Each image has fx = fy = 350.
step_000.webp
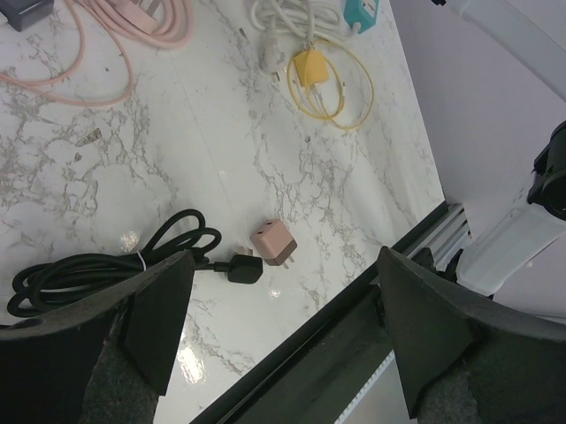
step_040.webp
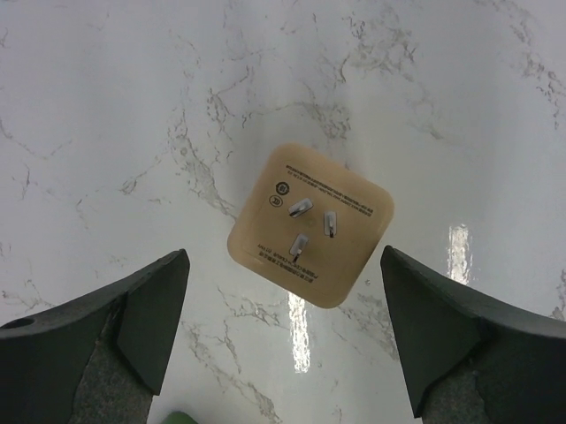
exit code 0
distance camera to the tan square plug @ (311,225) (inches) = 5.6
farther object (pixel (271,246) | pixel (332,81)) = pixel (332,81)
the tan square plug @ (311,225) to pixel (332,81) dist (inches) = 3.6
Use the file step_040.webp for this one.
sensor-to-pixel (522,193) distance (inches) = 7.2
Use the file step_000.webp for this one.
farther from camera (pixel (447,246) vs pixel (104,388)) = pixel (447,246)
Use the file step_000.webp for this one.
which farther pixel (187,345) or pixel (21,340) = pixel (187,345)
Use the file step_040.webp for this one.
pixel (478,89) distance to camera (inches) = 7.0
